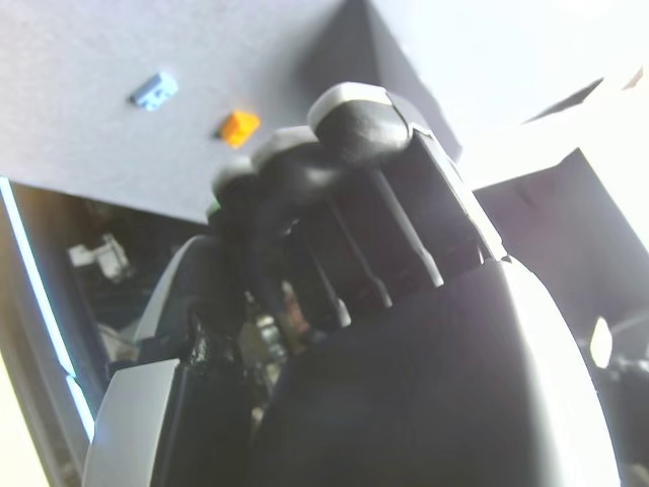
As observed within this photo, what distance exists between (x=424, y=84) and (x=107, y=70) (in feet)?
0.783

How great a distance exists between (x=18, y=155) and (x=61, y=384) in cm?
32.7

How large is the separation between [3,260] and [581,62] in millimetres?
703

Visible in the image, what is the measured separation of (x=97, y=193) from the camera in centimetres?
36.7

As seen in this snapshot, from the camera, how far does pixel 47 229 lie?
52.9 cm

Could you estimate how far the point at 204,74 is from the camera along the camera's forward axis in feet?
0.953

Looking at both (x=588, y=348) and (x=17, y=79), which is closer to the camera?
(x=17, y=79)

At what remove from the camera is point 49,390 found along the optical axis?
0.429 m

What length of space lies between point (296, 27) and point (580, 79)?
22.9 cm

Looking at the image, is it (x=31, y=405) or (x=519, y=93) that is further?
(x=31, y=405)

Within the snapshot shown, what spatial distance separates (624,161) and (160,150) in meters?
0.614

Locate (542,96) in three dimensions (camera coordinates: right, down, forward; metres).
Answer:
(0.139, -0.116, 0.236)

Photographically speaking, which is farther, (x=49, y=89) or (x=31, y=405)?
(x=31, y=405)

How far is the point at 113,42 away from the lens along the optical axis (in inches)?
8.99

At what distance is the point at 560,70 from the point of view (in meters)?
0.236

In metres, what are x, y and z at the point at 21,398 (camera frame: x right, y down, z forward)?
(-0.407, 0.174, 0.405)

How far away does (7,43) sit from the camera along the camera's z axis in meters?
0.196

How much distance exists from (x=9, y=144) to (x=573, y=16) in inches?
17.52

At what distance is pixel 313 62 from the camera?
1.104ft

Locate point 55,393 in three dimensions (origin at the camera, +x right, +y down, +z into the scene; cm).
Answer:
(-38.6, 17.8, 43.3)

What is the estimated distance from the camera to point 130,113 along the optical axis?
0.292 m
